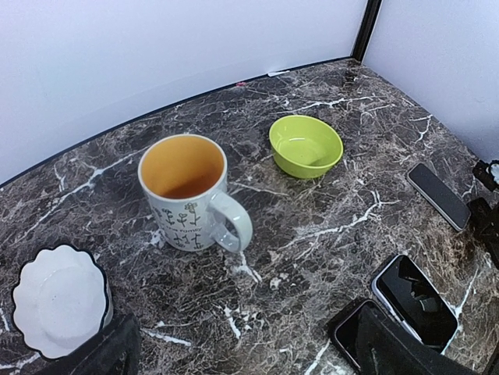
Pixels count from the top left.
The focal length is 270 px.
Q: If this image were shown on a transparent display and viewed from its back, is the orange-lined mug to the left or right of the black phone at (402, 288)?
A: Right
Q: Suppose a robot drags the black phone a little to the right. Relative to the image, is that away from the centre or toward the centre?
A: Away from the centre
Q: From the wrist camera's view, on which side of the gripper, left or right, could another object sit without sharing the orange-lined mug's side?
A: Right
